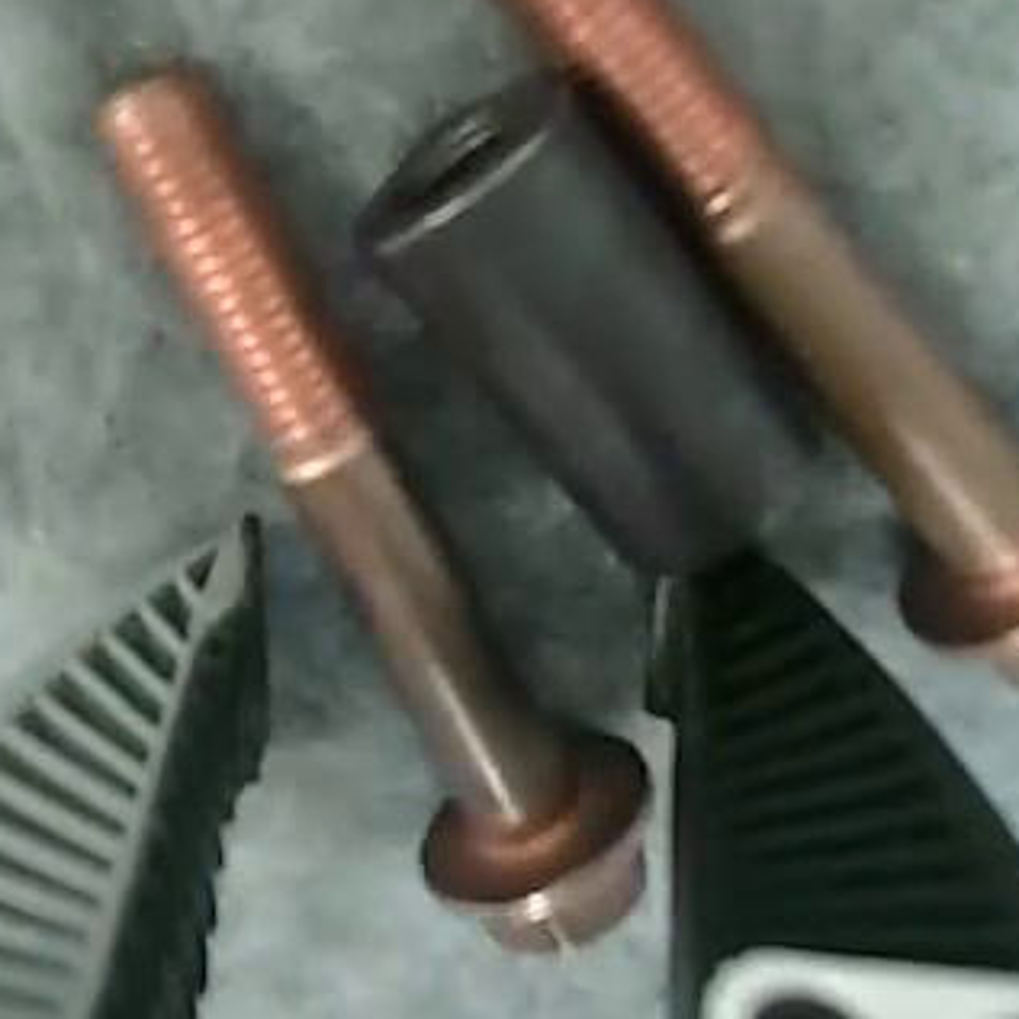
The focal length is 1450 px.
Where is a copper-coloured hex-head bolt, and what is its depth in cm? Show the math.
Location: (535, 843)
Edges: (116, 168), (605, 932)
Size in the image = √((605 − 116)² + (932 − 168)²) = 907 px
Physical size ≈ 6.8 cm
Distance from the camera = focal length × physical size ÷ size in the image = 1450 × 6.8 ÷ 907 = 10.9 cm
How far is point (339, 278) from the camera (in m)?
0.113
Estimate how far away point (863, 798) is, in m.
0.092
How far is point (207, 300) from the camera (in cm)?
10.5
